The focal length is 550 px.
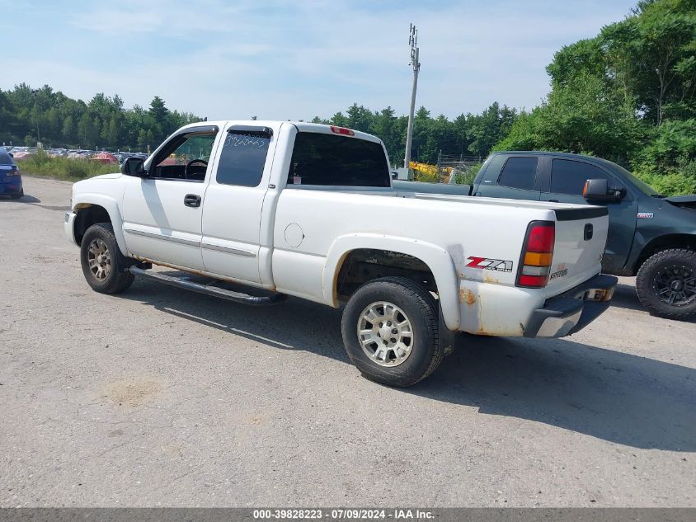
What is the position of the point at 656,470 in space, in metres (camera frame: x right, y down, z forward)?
(1.79, 1.21, 3.21)

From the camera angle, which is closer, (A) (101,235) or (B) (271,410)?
(B) (271,410)

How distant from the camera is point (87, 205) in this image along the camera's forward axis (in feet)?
21.1

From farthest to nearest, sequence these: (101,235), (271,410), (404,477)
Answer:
1. (101,235)
2. (271,410)
3. (404,477)

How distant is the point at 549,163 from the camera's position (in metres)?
7.48

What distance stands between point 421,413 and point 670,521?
5.04 feet

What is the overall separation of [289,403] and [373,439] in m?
0.72

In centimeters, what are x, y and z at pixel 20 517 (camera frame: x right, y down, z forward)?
(-152, 119, 256)

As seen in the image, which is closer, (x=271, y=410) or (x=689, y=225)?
(x=271, y=410)

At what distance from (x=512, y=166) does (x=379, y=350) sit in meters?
4.61

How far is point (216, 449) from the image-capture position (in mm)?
3218

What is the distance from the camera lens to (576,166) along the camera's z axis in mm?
7284

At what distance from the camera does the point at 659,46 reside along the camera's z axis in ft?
66.5

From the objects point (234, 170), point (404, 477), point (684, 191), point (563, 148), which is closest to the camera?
point (404, 477)

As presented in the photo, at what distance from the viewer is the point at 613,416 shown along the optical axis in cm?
392

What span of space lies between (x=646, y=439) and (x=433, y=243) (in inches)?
73.9

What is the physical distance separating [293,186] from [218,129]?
1099 mm

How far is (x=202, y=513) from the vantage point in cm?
264

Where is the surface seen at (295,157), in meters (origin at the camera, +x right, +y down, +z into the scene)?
(-0.46, -0.91, 4.91)

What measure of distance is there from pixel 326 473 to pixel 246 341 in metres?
2.24

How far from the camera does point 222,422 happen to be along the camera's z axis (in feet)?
11.6

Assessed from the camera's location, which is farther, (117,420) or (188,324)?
(188,324)

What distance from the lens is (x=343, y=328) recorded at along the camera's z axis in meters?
4.32
